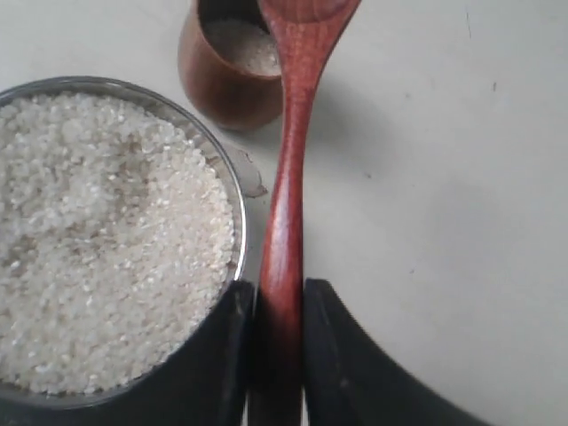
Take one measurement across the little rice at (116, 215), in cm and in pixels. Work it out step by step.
Physical span ≈ 12.7 cm
Edges: (116, 99), (116, 385)
Span in pixels = 385 - 99 = 286 px
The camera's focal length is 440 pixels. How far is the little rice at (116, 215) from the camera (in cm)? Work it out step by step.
Depth = focal length · physical span / span in pixels = 440 · 12.7 / 286 = 19.5 cm
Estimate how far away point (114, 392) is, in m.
0.175
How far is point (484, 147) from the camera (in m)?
0.341
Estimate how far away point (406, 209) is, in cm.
30.9
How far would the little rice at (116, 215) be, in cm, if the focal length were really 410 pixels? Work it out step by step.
Depth = focal length · physical span / span in pixels = 410 · 12.7 / 286 = 18.2 cm
